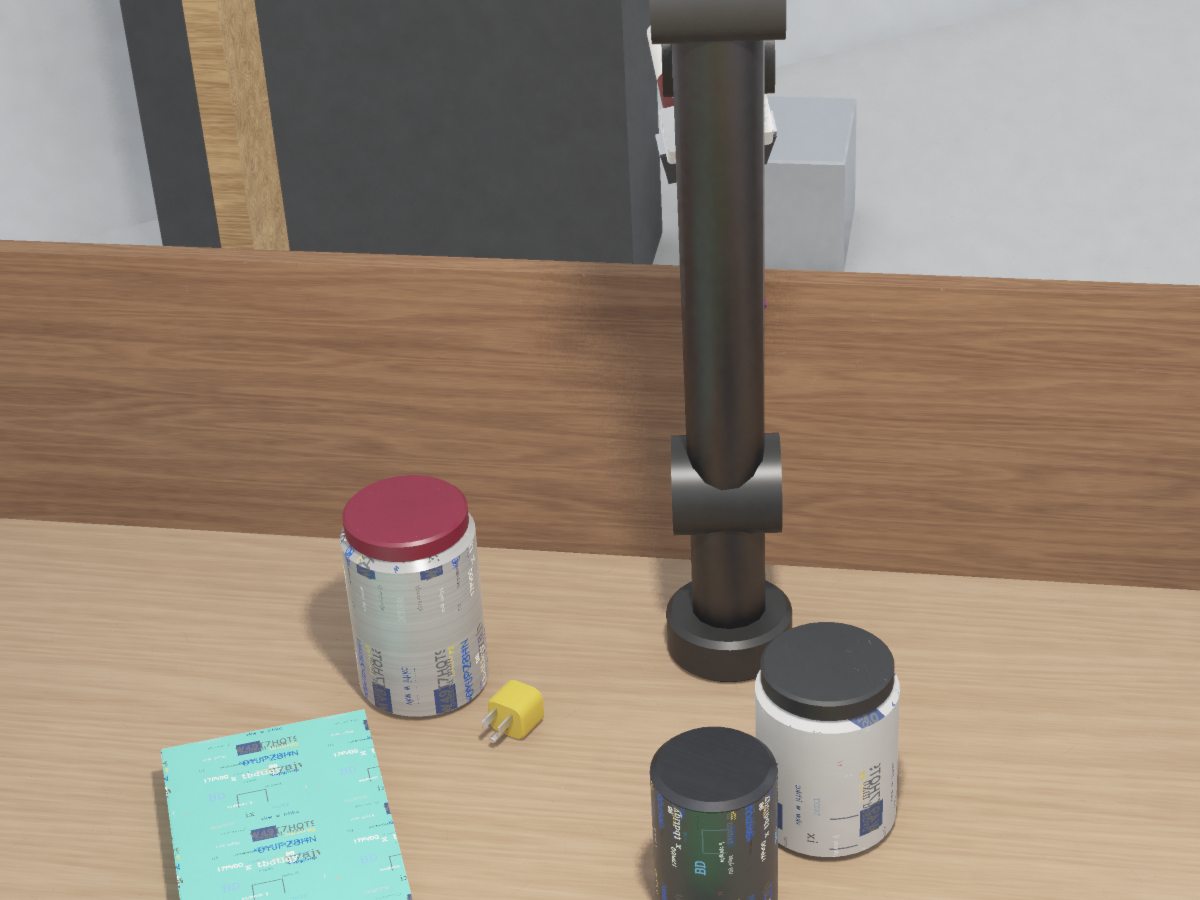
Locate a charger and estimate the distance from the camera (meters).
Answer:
(514,710), 1.470 meters

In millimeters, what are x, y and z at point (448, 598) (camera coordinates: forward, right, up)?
(1458, -99, -97)

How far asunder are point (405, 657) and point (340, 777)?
9.8 centimetres

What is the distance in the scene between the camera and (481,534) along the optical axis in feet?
6.164

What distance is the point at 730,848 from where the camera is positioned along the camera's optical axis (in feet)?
4.195

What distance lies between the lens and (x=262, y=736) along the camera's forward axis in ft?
4.776

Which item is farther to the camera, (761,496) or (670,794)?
(761,496)

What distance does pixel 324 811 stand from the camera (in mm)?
1392

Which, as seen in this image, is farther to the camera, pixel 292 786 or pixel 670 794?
pixel 292 786

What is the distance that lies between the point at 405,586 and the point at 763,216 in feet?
1.126

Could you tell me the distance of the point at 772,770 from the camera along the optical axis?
128.6 centimetres

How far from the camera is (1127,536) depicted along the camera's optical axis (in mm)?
1771

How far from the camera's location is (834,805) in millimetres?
1346

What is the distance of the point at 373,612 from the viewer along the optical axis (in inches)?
57.53

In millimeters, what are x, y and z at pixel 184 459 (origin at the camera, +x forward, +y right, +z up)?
(1888, -353, -8)

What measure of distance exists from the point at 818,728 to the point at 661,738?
0.187m

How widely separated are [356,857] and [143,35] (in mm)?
2392

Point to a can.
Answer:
(714, 817)
